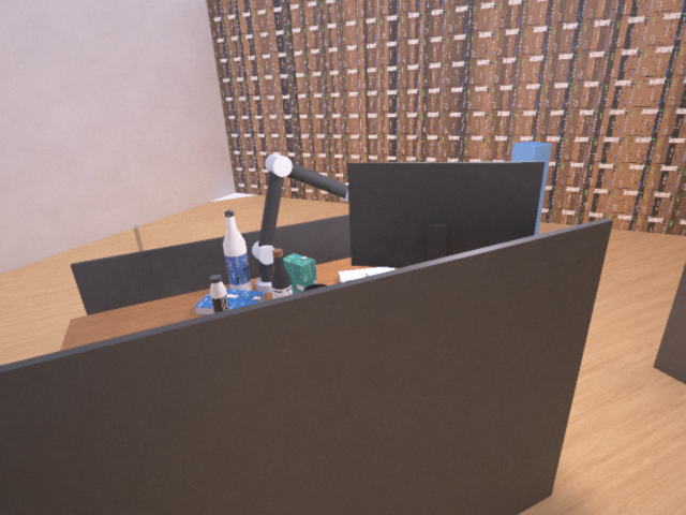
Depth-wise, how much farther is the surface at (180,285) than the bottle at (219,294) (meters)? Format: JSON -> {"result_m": 0.60}
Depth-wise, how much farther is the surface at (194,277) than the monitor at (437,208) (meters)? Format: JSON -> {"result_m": 0.54}
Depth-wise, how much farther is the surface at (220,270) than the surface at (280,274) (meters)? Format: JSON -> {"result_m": 0.56}
